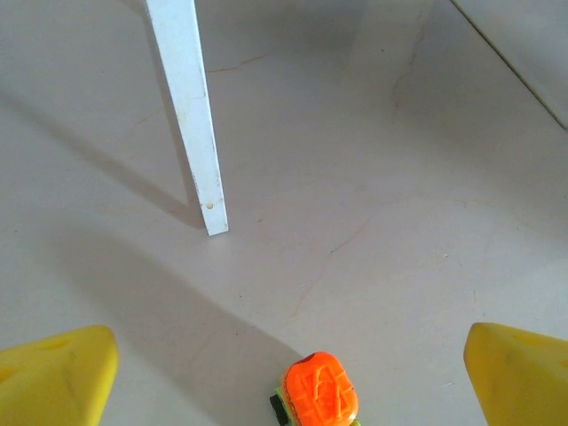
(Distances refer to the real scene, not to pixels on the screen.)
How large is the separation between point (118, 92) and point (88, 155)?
5.6cm

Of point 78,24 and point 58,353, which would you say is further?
point 78,24

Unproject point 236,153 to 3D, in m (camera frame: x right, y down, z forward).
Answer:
(-0.031, -0.039, 0.229)

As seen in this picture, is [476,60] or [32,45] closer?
[32,45]

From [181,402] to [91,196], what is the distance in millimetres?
125

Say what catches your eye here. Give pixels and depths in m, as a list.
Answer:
- orange-topped green car [321, 402]: 0.133 m
- white shelf leg [197, 124]: 0.122 m

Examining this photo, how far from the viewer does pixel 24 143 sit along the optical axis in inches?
8.54

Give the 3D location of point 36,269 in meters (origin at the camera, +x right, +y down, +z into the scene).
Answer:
(-0.130, 0.030, 0.181)

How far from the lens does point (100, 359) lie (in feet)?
0.287

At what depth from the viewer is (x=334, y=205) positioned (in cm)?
21.7

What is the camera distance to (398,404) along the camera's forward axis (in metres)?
0.168

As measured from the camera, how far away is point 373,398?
0.550ft

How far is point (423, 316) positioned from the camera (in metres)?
0.189

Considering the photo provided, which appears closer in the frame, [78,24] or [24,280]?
[24,280]

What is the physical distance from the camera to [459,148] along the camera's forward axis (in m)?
0.249

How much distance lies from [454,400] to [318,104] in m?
0.202

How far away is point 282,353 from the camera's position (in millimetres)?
174

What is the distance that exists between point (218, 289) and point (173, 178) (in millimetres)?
76
